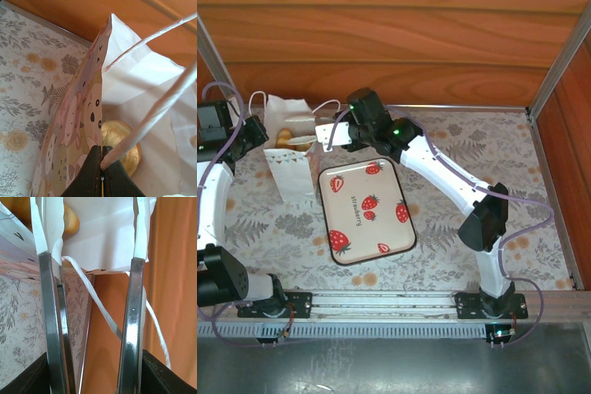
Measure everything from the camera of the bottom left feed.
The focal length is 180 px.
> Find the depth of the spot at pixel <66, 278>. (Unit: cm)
47.2
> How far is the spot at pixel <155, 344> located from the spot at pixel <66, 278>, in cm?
28.9
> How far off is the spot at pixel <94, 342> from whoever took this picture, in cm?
54.9
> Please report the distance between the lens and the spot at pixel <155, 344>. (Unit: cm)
45.4
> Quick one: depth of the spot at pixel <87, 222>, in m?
0.288
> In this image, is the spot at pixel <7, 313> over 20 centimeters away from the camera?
Yes.
